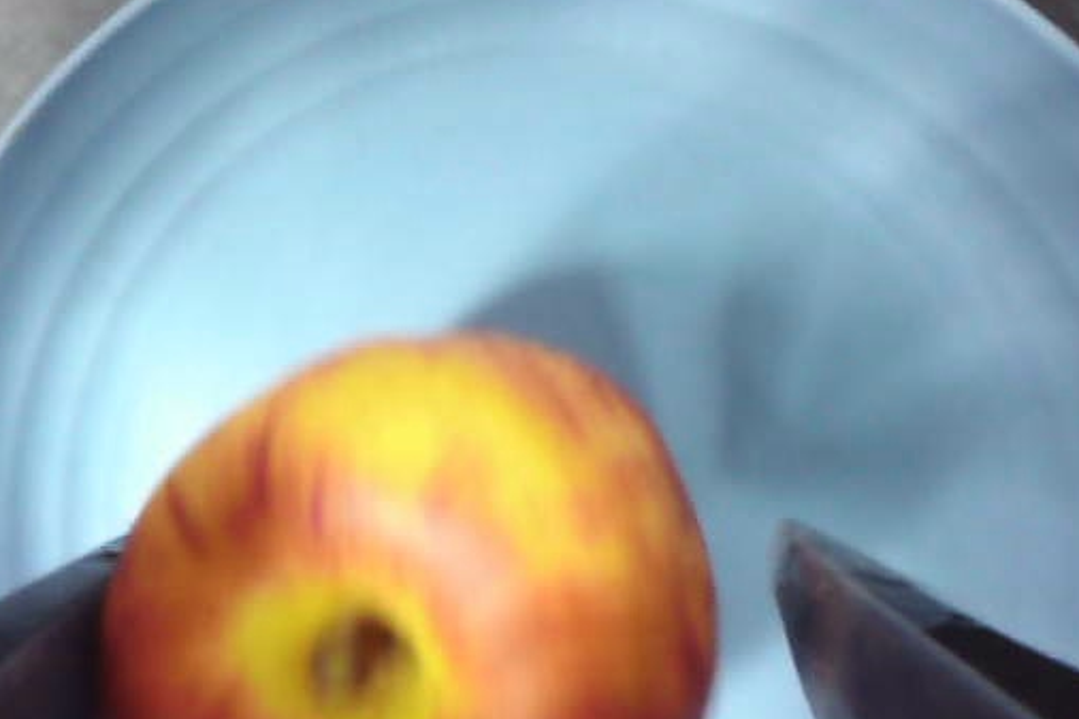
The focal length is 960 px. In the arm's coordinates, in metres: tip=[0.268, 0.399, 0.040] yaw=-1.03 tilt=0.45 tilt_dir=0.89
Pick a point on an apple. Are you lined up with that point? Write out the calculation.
Apple: pixel (410, 632)
Where the gripper would land: (474, 547)
Error right in the image ≈ 0.002 m
Error up in the image ≈ -0.001 m
Image right, in the arm's axes = (cos(yaw), sin(yaw)) = (cos(-1.03), sin(-1.03)) = (0.515, -0.857)
Image up, in the arm's axes = (-sin(yaw), cos(yaw)) = (0.857, 0.515)
Move = error right × image right + error up × image up = 0.002 × (0.515, -0.857) + (-0.001) × (0.857, 0.515) = (0.000, -0.002) m
Target = tip + move = (0.268, 0.399) + (0.000, -0.002) = (0.268, 0.397) m
Distance to move = √(0.000² + (-0.002)²) = 0.002 m
Lined up (within 0.02 m)? 0.002 < 0.02, so yes
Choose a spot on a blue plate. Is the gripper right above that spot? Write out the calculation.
Blue plate: pixel (419, 109)
Where the gripper would land: (474, 547)
Error right in the image ≈ -0.012 m
Error up in the image ≈ 0.067 m
Image right, in the arm's axes = (cos(yaw), sin(yaw)) = (cos(-1.03), sin(-1.03)) = (0.515, -0.857)
Image up, in the arm's axes = (-sin(yaw), cos(yaw)) = (0.857, 0.515)
Move = error right × image right + error up × image up = -0.012 × (0.515, -0.857) + 0.067 × (0.857, 0.515) = (0.051, 0.045) m
Target = tip + move = (0.268, 0.399) + (0.051, 0.045) = (0.319, 0.444) m
Distance to move = √(0.051² + 0.045²) = 0.068 m
Lined up (within 0.02 m)? 0.068 ≥ 0.02, so no
